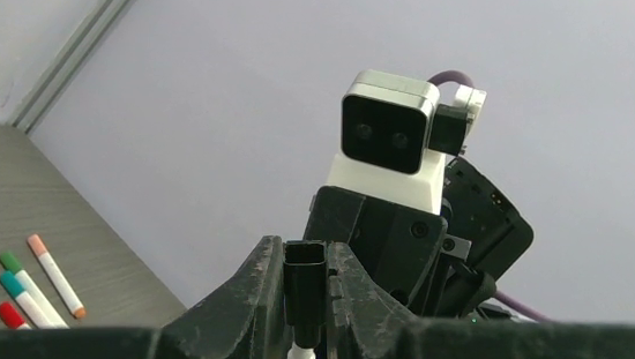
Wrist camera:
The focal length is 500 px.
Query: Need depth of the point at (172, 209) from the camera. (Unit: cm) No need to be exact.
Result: Around 76 centimetres
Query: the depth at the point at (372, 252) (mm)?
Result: Around 222 millimetres
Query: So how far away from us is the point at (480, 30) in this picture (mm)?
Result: Around 682 millimetres
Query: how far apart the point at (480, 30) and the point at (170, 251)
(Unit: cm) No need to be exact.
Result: Around 55 centimetres
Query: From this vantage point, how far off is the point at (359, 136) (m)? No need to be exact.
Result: Around 0.24 metres
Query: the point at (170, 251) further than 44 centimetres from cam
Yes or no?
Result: Yes
